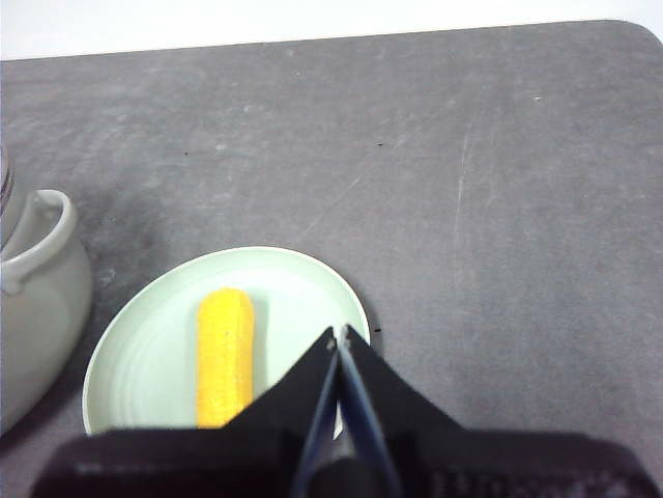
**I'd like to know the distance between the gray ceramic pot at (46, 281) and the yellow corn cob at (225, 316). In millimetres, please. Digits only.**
117

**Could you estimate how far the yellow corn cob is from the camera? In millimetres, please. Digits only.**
334

